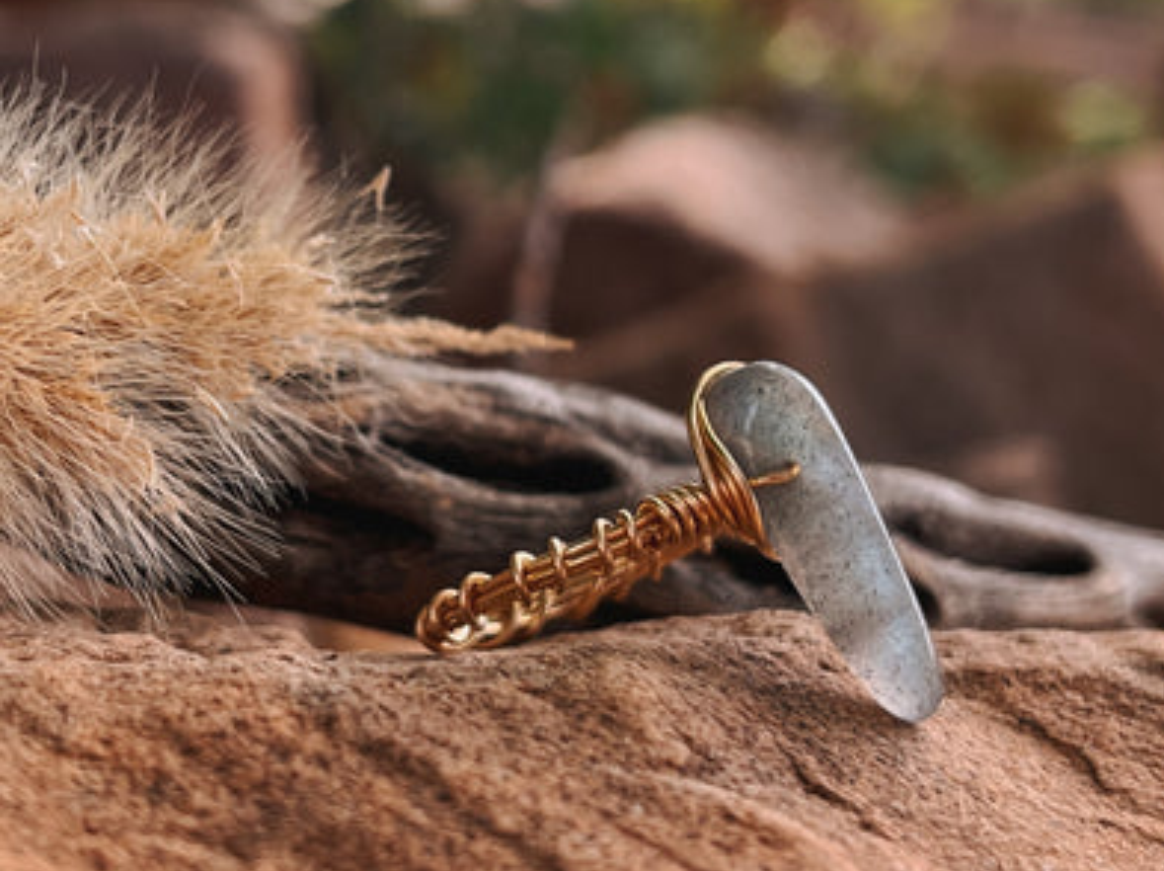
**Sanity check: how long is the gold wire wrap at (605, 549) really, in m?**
I'd say 0.021m.

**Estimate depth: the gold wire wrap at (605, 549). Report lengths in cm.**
I'd estimate 13.5cm.

